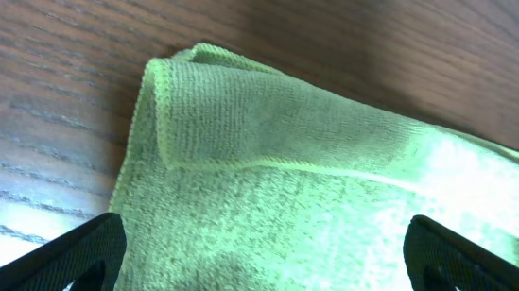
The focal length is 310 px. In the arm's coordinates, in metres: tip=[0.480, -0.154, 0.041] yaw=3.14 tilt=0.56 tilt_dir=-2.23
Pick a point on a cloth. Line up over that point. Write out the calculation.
Cloth: pixel (279, 178)
Going straight down, the gripper lands at: (225, 195)
Error right in the picture: about 0.025 m
Error up in the picture: about 0.007 m
Picture right, in the arm's axes = (cos(yaw), sin(yaw)) = (cos(3.14), sin(3.14)) = (-1.000, 0.002)
Picture up, in the arm's axes = (-sin(yaw), cos(yaw)) = (-0.002, -1.000)
Move = error right * picture right + error up * picture up = 0.025 * (-1.000, 0.002) + 0.007 * (-0.002, -1.000) = (-0.025, -0.007) m
Target = tip + move = (0.480, -0.154) + (-0.025, -0.007) = (0.455, -0.161) m
Distance to move = sqrt((-0.025)^2 + (-0.007)^2) = 0.026 m
Lined up before the move (within 0.02 m)? 0.026 >= 0.02, so no
